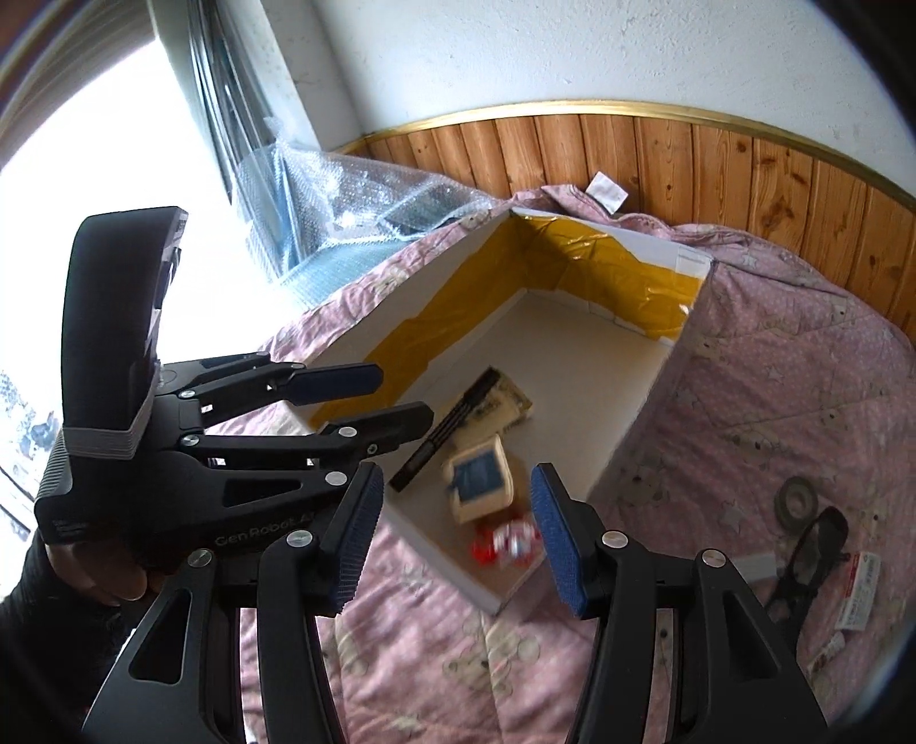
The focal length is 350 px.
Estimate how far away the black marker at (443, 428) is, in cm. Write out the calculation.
Real size ~ 14.1 cm
Opposite edges: (392, 487), (496, 370)
Size in the image = sqrt((496 - 392)**2 + (487 - 370)**2) = 157 px
Depth = focal length * real size / size in the image = 350 * 14.1 / 157 = 31.4 cm
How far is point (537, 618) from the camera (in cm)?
20.3
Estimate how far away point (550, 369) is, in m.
0.35
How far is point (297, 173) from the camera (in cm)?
78.9
